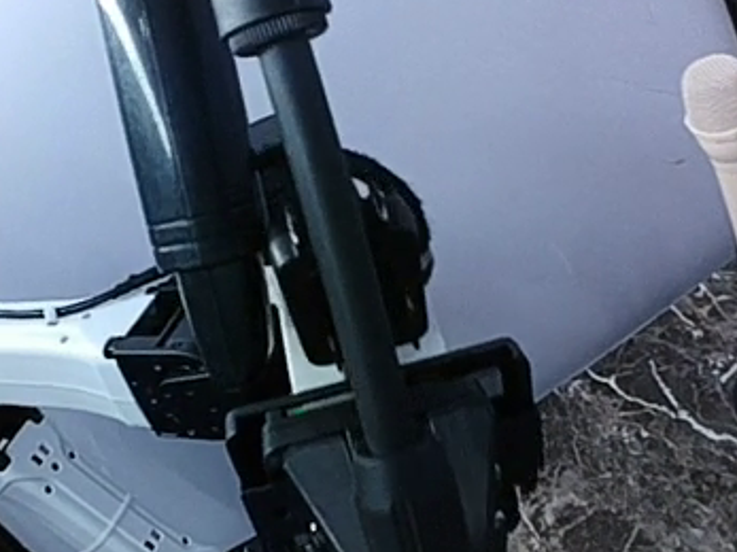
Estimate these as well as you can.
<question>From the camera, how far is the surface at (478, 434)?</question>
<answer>20.8 cm.</answer>
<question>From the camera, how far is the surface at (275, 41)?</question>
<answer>13.8 cm.</answer>
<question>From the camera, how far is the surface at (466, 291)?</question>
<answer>74.4 cm.</answer>
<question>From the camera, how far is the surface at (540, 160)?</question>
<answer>71.7 cm.</answer>
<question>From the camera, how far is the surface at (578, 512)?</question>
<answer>59.8 cm.</answer>
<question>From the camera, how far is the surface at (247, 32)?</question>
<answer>13.7 cm.</answer>
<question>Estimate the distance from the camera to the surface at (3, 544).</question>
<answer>68.9 cm.</answer>
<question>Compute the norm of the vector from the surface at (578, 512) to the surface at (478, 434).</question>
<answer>44.8 cm.</answer>
